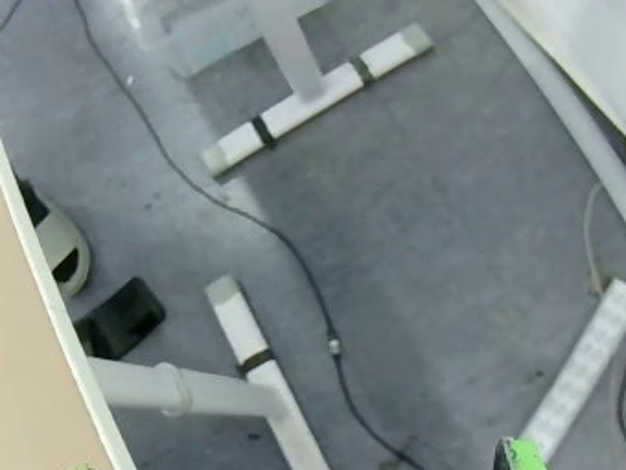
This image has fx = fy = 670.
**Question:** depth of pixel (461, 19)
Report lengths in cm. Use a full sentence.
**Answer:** Seen from the camera, pixel (461, 19) lies at a depth of 146.2 centimetres.

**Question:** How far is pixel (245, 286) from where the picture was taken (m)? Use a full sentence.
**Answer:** The camera sees pixel (245, 286) at a depth of 1.341 metres.

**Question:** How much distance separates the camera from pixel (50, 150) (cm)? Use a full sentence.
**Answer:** Pixel (50, 150) is at a depth of 155.3 centimetres.

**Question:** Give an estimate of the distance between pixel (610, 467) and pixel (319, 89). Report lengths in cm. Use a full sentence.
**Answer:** The Euclidean distance from pixel (610, 467) to pixel (319, 89) measures 93.8 centimetres.

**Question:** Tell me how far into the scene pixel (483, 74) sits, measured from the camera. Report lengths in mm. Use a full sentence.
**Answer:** In camera coordinates, pixel (483, 74) has a depth of 1401 millimetres.

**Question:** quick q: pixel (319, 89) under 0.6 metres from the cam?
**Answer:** No

